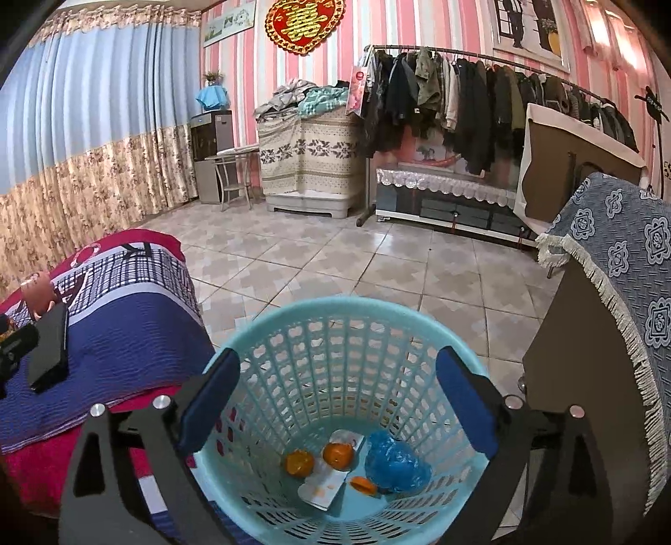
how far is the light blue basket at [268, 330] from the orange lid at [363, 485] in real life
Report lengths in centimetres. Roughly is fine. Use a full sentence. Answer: The real-world distance between the orange lid at [363, 485] and the light blue basket at [268, 330] is approximately 26 cm.
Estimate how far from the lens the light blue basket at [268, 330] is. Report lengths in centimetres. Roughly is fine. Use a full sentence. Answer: The distance between the lens and the light blue basket at [268, 330] is 25 cm.
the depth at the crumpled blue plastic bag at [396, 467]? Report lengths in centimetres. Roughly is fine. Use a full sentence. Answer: The scene depth at the crumpled blue plastic bag at [396, 467] is 21 cm.
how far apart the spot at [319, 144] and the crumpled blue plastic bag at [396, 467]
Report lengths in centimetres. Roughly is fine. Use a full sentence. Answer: The spot at [319, 144] and the crumpled blue plastic bag at [396, 467] sit about 186 cm from each other.
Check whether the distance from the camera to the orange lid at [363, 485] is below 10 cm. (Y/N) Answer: N.
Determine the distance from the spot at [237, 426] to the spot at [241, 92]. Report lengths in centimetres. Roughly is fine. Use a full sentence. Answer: The distance of the spot at [237, 426] from the spot at [241, 92] is about 294 cm.
